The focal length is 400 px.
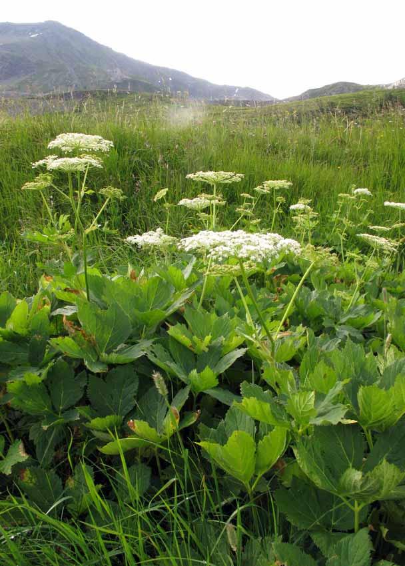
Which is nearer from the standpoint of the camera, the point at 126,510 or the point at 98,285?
the point at 126,510

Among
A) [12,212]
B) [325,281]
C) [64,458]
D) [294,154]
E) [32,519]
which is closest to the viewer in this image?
[32,519]

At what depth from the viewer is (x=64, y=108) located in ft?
22.7

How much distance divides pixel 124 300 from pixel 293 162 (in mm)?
4362

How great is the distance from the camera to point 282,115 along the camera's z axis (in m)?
10.3

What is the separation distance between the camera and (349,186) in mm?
5027

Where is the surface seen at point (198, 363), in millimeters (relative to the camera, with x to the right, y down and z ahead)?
(-16, 297, 1470)

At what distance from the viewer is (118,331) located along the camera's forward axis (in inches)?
57.3

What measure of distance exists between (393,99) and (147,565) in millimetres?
22895

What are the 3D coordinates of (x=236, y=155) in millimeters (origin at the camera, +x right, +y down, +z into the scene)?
(454, -1720, 5352)

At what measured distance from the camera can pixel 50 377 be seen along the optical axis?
1434mm

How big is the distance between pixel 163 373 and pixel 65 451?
44 centimetres

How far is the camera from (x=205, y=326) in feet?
5.18

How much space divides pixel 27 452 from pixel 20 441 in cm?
18

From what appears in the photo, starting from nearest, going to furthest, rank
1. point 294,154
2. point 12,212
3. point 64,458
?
point 64,458 < point 12,212 < point 294,154

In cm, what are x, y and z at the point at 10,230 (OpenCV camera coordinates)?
(-202, -55, 416)

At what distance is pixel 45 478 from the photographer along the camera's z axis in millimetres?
1216

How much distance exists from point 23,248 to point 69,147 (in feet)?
5.64

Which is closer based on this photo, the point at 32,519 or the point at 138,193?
the point at 32,519

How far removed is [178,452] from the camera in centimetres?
129

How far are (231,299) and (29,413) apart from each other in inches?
42.1

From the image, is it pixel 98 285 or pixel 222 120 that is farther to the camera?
pixel 222 120

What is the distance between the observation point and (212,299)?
2.11m
